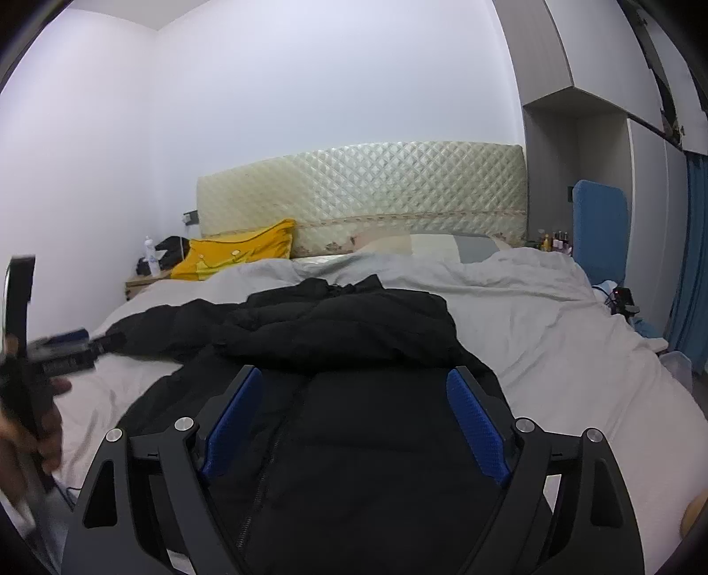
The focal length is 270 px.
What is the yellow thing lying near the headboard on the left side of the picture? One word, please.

Pillow

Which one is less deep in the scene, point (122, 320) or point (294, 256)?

point (122, 320)

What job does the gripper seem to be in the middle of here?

Folding or arranging a garment

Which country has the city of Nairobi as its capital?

Nairobi is the capital of Kenya.

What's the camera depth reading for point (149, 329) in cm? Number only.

52

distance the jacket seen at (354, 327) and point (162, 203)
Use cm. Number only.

172

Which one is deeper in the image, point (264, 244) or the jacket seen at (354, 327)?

point (264, 244)

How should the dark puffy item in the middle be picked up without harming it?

Grip the fabric gently, avoiding the zipper

